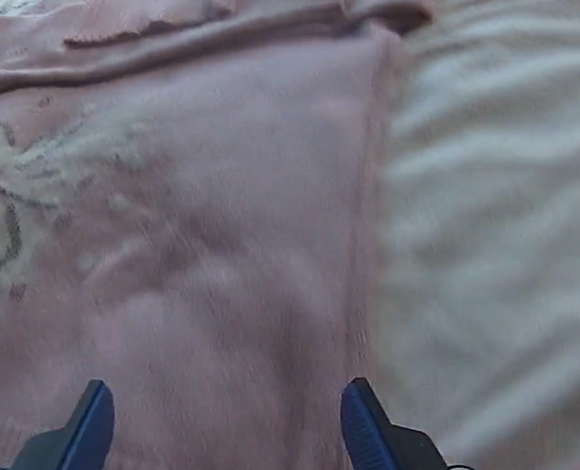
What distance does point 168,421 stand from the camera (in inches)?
7.22

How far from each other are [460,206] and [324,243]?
64mm

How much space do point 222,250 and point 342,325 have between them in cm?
7.3

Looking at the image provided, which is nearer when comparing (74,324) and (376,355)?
(376,355)

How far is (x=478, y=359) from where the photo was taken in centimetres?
16.6

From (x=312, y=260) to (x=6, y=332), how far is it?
0.181m

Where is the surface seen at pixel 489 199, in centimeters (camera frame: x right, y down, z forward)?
(9.0, -1.7, 20.1)

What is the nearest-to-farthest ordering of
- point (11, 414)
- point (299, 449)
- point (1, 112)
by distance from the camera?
1. point (299, 449)
2. point (11, 414)
3. point (1, 112)

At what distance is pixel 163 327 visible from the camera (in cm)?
21.5

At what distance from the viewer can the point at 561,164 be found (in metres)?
0.200

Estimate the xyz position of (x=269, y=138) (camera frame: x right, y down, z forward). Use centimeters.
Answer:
(-1.1, -5.2, 25.6)

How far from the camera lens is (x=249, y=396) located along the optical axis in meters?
0.180

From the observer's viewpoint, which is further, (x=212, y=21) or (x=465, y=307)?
(x=212, y=21)

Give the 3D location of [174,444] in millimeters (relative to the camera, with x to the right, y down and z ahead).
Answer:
(-45, 85, 176)

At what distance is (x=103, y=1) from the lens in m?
0.407

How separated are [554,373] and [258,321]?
0.402ft

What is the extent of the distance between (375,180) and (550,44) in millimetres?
157

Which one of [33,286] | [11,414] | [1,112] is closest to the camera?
[11,414]

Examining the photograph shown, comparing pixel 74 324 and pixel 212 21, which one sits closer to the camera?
pixel 74 324

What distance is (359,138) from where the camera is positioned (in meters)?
0.234

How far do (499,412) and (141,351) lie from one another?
158 mm

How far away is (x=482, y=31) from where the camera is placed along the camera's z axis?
26.6cm

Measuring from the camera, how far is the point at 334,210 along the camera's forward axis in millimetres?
216
